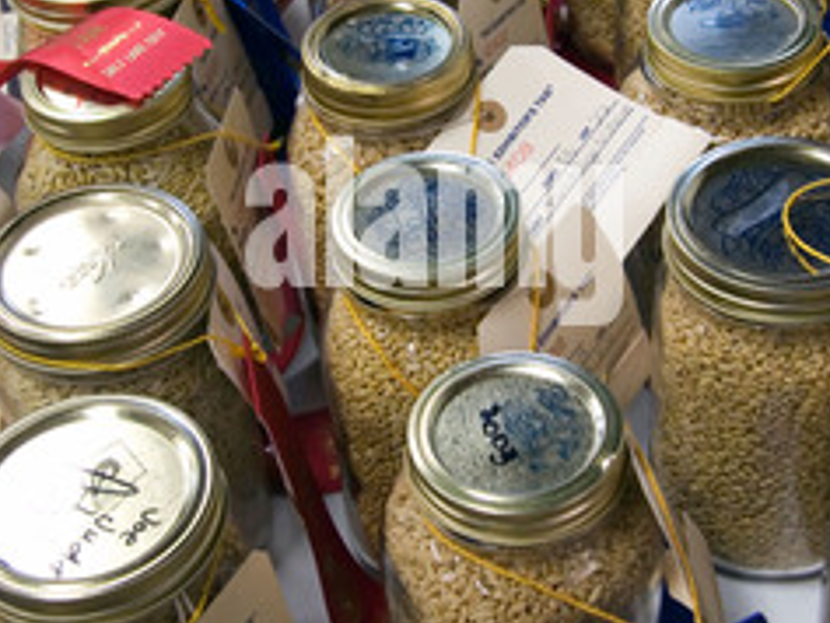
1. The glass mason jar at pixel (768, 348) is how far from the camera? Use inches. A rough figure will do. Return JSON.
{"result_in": 36}
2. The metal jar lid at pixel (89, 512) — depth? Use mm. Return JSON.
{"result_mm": 855}
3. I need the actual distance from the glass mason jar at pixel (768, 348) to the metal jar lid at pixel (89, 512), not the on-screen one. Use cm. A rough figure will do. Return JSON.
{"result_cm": 24}
